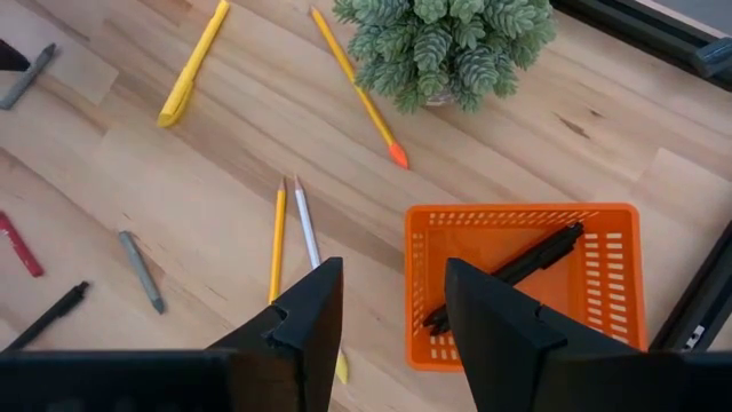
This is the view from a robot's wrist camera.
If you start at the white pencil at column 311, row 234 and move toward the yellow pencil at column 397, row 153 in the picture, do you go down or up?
up
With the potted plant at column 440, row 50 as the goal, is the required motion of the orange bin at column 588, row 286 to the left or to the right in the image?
left
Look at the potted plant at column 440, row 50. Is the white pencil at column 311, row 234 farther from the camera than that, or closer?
farther
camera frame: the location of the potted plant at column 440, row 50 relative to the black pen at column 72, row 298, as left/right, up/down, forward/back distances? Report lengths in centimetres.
32.4 cm to the right, 17.6 cm up and 14.3 cm back
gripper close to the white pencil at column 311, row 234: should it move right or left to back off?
right
